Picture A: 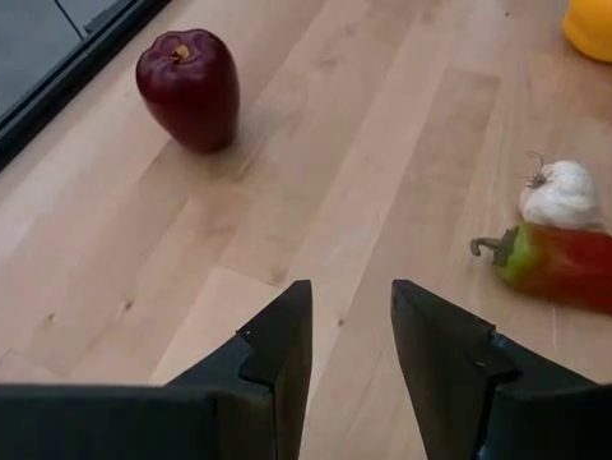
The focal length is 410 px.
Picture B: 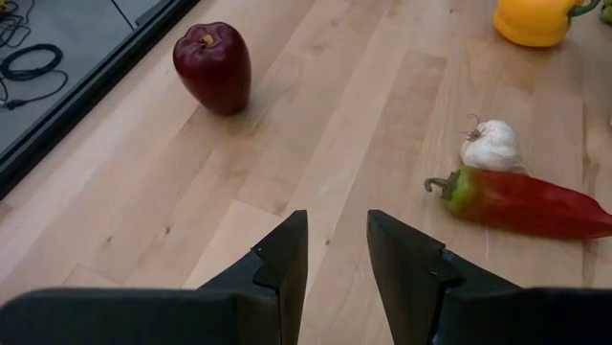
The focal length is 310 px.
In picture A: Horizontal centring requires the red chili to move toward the left.
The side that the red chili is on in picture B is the right.
